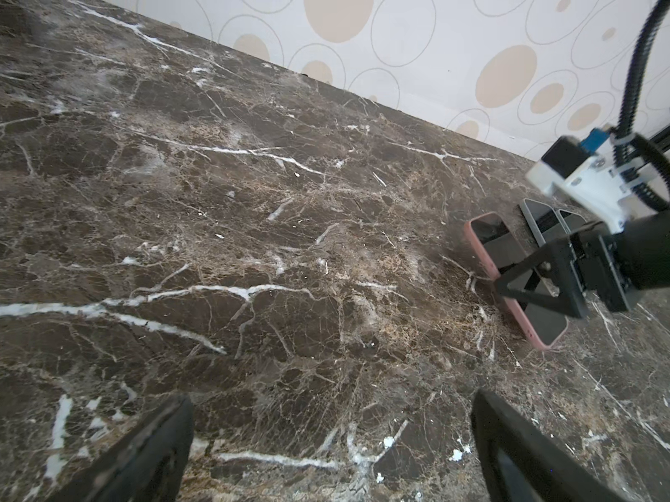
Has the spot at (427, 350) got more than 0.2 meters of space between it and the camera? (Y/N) Y.
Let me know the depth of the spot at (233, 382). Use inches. 7.9 inches.
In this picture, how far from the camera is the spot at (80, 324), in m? 0.186 meters.
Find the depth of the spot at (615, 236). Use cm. 24.4 centimeters.
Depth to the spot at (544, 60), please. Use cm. 50.6 centimeters.
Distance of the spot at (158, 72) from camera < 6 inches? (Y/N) N.
